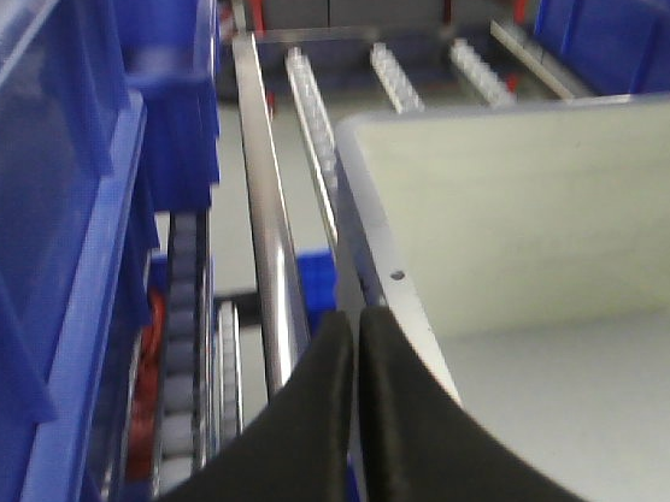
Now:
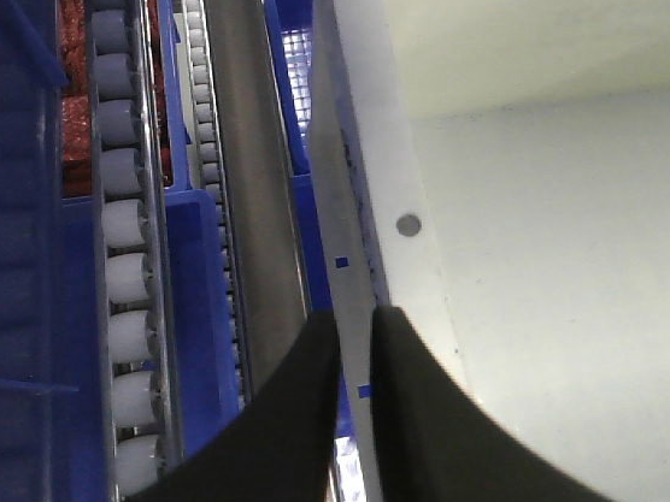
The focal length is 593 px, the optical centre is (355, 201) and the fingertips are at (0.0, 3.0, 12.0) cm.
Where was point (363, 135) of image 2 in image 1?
[370, 241]
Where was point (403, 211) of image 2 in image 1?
[393, 269]
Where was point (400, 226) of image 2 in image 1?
[392, 276]
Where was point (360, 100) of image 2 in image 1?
[368, 224]
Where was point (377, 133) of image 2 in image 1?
[378, 237]
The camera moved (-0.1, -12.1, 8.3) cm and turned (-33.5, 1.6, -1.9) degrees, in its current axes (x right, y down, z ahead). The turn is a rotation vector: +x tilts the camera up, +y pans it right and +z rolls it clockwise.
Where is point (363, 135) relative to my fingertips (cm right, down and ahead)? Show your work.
Same point in image 1: (370, 241)
Lens distortion: small
Without the rotation = (370, 241) rotated by (33.5, -1.6, 1.9) degrees = (359, -136)
Parallax in y = -136 − 135 = -271 px
Pixels from centre = -136 − 201 = -337 px
Depth = (focal length × move down − pixels from centre × move ahead) / parallax = (593 × (-12.1) − (-337) × 8.3) / (-271) = (-7175.3 − (-2797.1)) / (-271) = -4378.2 / (-271) = 16.2 cm
Right of the camera = (x − centre x) × depth / focal length = (363 − 355) × 16.2 / 593 = 0.2 cm
Down from the camera = (y − centre y) × depth / focal length = (135 − 201) × 16.2 / 593 = -1.8 cm
Offset = (right, down, depth) − fingertips = (0.2, -1.8, 16.2) − (0.0, 3.0, 12.0) = (0.2, -4.8, 4.2) cm
Between the fingers? no
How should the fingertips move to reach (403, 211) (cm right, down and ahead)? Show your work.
Same point in image 1: (393, 269)
Lens distortion: small
Without the rotation = (393, 269) rotated by (33.5, -1.6, 1.9) degrees = (383, -99)
Parallax in y = -99 − 211 = -310 px
Pixels from centre = -99 − 201 = -300 px
Depth = (focal length × move down − pixels from centre × move ahead) / parallax = (593 × (-12.1) − (-300) × 8.3) / (-310) = (-7175.3 − (-2490)) / (-310) = -4685.3 / (-310) = 15.1 cm
Right of the camera = (x − centre x) × depth / focal length = (403 − 355) × 15.1 / 593 = 1.2 cm
Down from the camera = (y − centre y) × depth / focal length = (211 − 201) × 15.1 / 593 = 0.3 cm
Offset = (right, down, depth) − fingertips = (1.2, 0.3, 15.1) − (0.0, 3.0, 12.0) = (1.2, -2.7, 3.1) cm
Between the fingers? no
